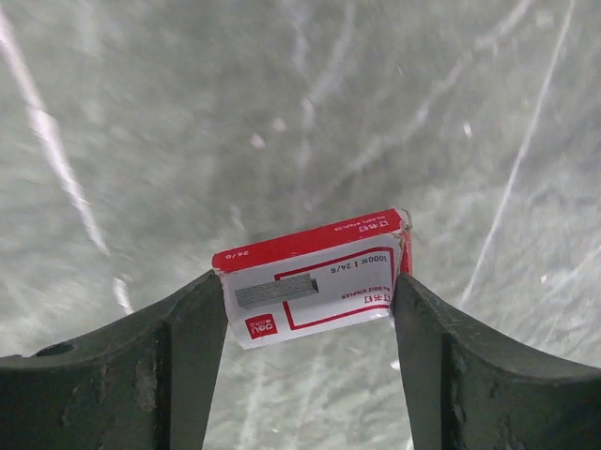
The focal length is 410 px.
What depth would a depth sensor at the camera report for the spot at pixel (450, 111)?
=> The depth is 172 millimeters.
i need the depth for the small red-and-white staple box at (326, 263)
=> Approximately 140 millimeters.
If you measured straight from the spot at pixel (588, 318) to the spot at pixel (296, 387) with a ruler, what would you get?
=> About 190 millimeters.
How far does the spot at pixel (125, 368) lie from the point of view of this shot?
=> 72 millimeters.
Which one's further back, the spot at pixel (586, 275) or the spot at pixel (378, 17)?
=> the spot at pixel (586, 275)
